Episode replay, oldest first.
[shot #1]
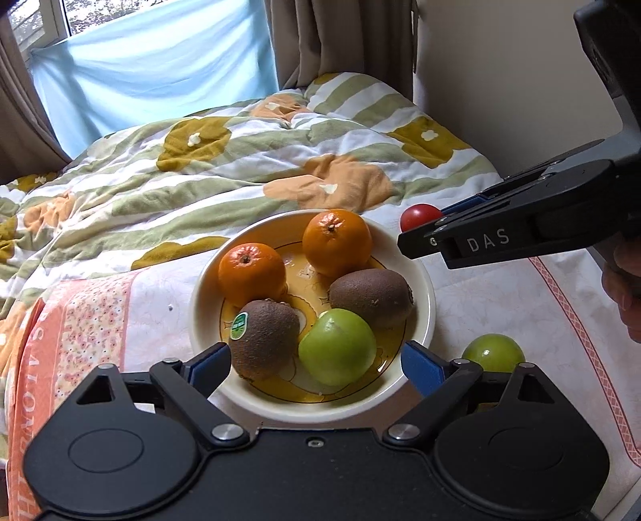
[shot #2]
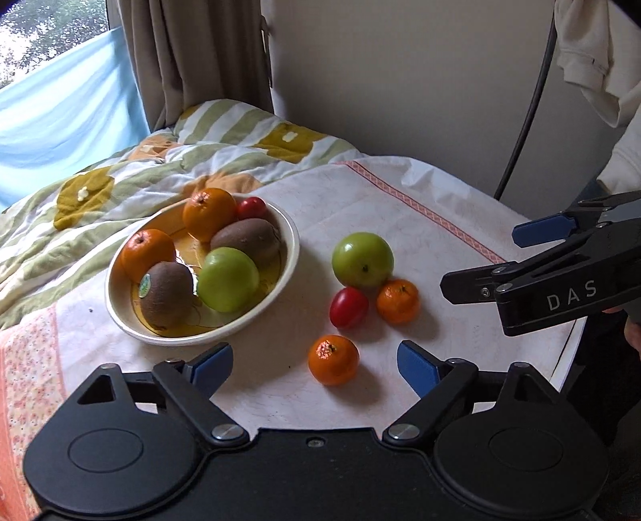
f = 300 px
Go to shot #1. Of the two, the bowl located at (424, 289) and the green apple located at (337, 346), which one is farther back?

The bowl

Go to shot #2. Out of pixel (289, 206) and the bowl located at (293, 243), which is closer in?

The bowl located at (293, 243)

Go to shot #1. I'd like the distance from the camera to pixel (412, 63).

1024 mm

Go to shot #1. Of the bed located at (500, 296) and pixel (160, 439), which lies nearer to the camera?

Pixel (160, 439)

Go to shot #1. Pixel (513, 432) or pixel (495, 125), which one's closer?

Pixel (513, 432)

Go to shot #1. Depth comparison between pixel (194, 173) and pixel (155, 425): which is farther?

Pixel (194, 173)

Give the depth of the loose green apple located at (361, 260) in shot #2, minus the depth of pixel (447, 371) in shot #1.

147 mm

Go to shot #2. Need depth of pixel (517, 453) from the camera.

46 mm

